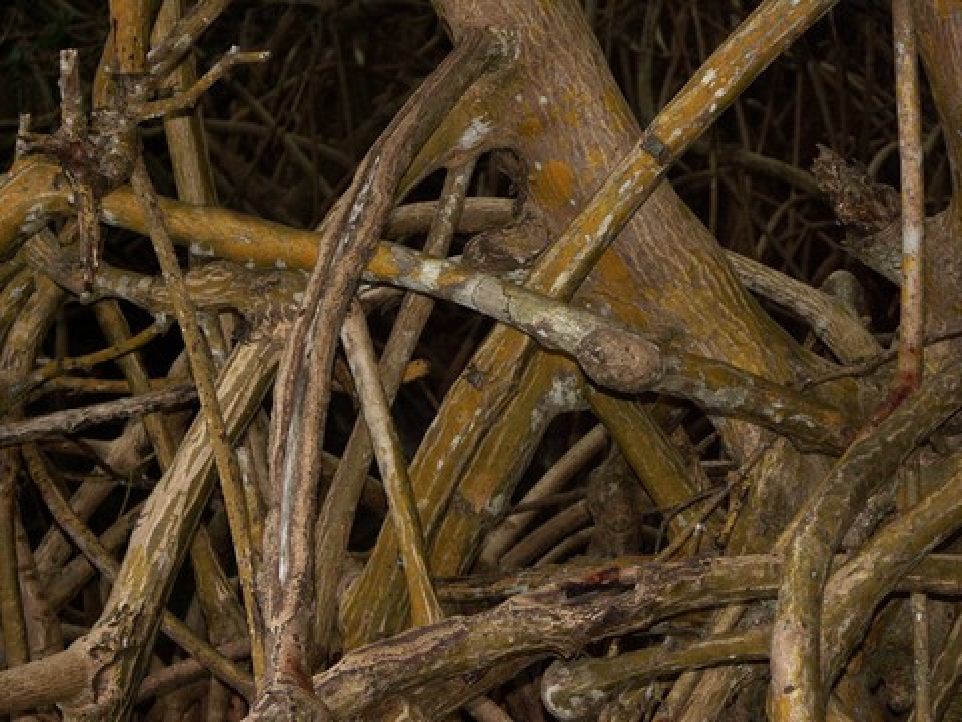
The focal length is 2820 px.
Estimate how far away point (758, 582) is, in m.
2.341
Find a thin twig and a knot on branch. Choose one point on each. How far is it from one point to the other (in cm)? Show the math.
Thin twig: at (205, 394), depth ≈ 241.3 cm
Knot on branch: at (620, 359), depth ≈ 234.7 cm
Gap across the image ≈ 35.3 cm
Depth gap = 241.3 - 234.7 = 6.6 cm
Straight-line distance = √(gap across the image² + depth gap²) = √(35.3² + 6.6²) = 35.9 cm
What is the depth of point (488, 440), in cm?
264.2
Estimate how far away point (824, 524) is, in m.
2.263
